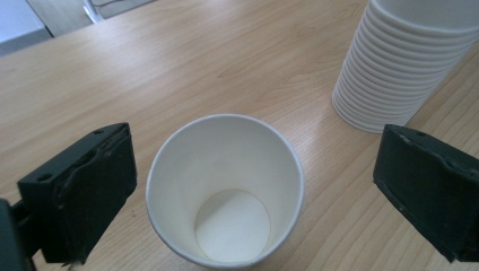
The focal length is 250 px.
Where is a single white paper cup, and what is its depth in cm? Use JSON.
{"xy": [226, 186], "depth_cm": 18.6}
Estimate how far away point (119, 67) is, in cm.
28.4
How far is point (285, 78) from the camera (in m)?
0.27
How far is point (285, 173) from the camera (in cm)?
13.4
